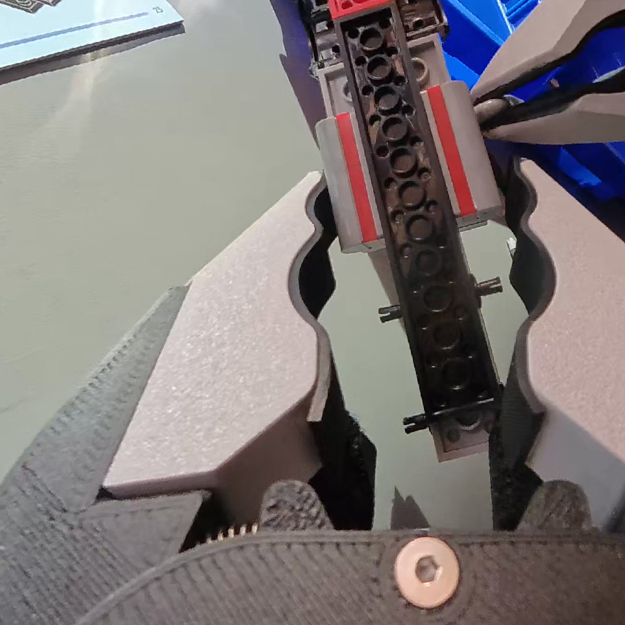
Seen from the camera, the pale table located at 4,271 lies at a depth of 14 cm.
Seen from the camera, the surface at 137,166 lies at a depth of 17 cm.
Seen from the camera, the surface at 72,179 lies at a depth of 16 cm.
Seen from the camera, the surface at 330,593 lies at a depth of 6 cm.
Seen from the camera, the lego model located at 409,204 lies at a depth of 11 cm.
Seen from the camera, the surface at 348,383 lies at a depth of 19 cm.
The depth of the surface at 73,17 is 17 cm.
